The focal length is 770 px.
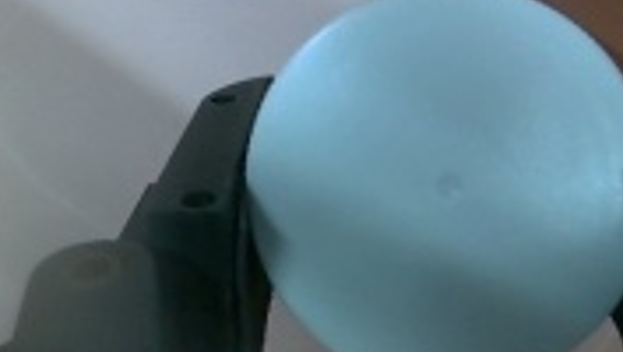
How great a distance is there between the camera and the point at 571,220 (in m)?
0.08

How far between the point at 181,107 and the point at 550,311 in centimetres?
10.3

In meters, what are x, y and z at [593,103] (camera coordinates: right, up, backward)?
(0.030, 0.008, -0.079)

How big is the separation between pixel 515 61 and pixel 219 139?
34 millimetres

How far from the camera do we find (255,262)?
8.5 centimetres

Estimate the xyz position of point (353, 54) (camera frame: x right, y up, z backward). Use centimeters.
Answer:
(0.5, 1.3, -8.1)

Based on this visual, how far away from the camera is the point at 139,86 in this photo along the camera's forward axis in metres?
0.16

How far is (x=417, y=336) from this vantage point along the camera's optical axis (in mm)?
82

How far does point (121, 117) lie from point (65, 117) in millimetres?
12

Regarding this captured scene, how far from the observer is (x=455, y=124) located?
80 mm

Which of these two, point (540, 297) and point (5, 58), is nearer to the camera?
point (540, 297)

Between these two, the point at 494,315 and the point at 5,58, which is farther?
the point at 5,58

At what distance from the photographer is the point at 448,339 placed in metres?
0.08

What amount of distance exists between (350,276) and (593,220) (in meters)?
0.03

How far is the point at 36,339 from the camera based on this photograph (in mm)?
64

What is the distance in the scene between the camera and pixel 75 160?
169 mm
